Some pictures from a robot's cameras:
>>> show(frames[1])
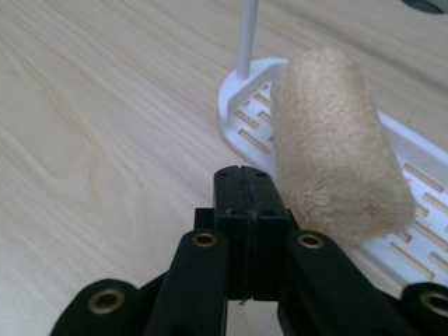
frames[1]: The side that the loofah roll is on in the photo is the right.
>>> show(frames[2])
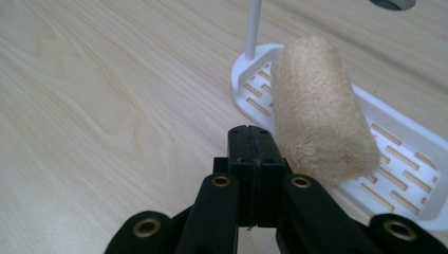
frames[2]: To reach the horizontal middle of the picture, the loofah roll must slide left.
